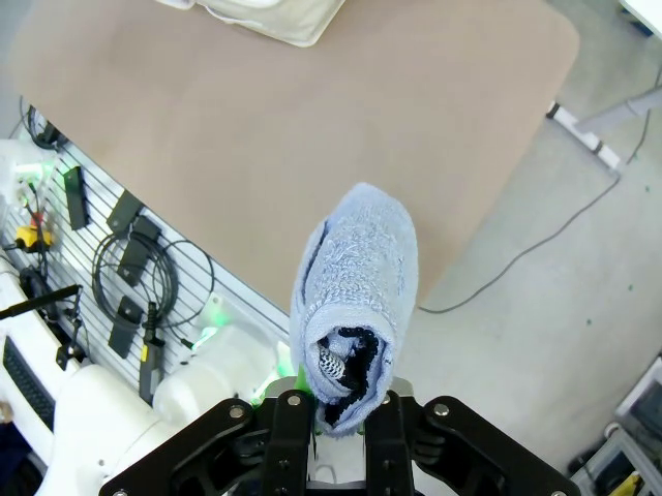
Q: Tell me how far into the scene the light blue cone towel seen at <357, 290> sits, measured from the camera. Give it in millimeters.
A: The range from the camera to the light blue cone towel seen at <357, 290> is 110 mm.
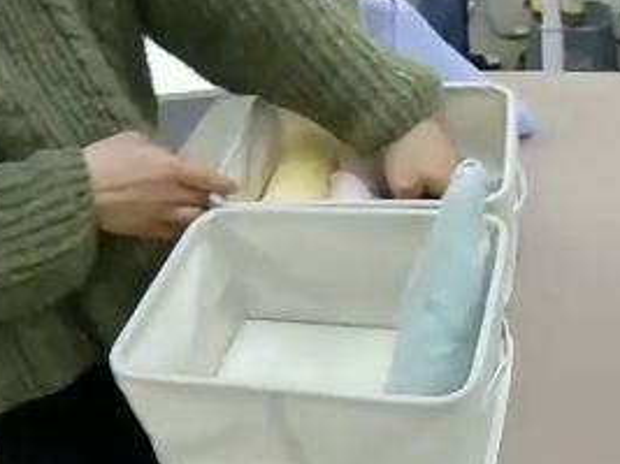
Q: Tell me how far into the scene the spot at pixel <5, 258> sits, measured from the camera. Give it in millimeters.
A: The range from the camera to the spot at pixel <5, 258> is 626 mm.
